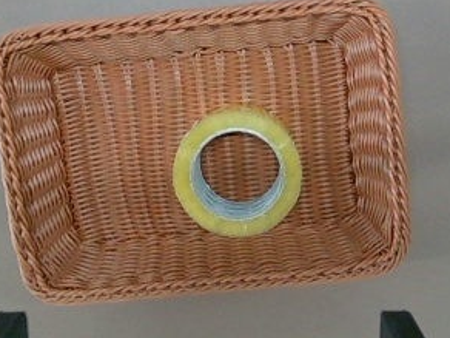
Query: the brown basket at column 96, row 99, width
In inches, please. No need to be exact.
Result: 10 inches
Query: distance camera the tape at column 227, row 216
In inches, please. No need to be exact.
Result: 21 inches
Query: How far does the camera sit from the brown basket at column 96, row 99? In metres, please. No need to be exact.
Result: 0.56 metres
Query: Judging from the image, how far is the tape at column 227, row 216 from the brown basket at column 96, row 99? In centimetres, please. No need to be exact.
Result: 17 centimetres
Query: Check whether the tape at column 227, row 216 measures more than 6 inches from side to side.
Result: no
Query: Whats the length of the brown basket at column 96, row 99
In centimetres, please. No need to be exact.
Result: 34 centimetres
